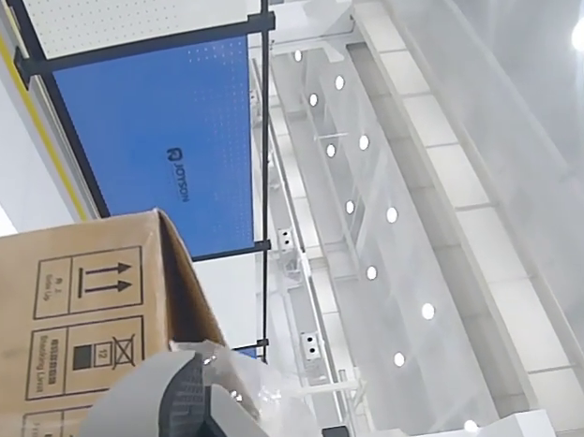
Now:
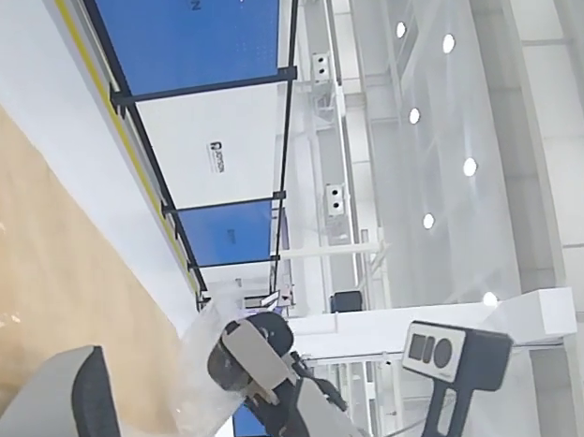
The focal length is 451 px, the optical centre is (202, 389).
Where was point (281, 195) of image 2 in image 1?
[264, 342]
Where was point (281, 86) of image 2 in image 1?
[258, 255]
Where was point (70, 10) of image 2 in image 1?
[81, 204]
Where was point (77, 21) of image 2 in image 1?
[86, 212]
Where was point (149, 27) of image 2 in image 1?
hidden
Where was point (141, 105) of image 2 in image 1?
hidden
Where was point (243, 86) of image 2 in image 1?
[225, 256]
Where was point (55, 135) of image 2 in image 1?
hidden
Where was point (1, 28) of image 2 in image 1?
[28, 218]
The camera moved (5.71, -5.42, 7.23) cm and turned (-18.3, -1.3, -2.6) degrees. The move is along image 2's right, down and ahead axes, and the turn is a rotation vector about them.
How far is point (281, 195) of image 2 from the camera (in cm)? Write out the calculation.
In image 1: (264, 342)
Lens distortion: small
Without the rotation = (264, 342) rotated by (18.3, 1.3, 2.6) degrees = (286, 189)
Shift in y = 189 - 195 = -6 px, too small to triangulate
Depth ≈ 388.4 cm
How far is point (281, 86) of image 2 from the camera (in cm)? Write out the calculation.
In image 1: (258, 255)
Lens distortion: too large to triangulate
Depth ≈ 272.0 cm
